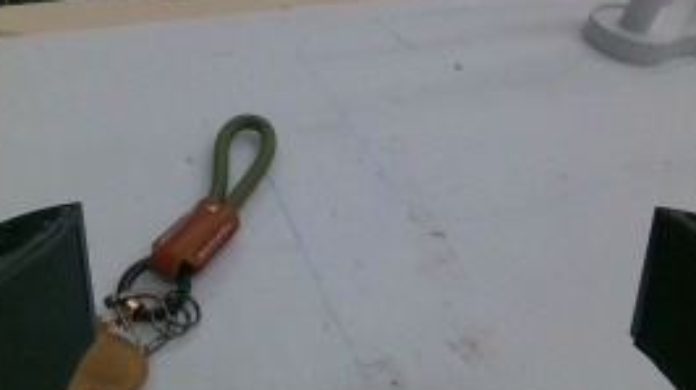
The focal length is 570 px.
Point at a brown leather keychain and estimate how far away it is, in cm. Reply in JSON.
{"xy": [153, 315], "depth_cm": 20.7}
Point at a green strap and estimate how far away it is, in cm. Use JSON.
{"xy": [247, 124], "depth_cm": 28.8}
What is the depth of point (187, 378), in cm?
19.8
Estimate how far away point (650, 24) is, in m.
0.376
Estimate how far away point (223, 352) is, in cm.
20.5
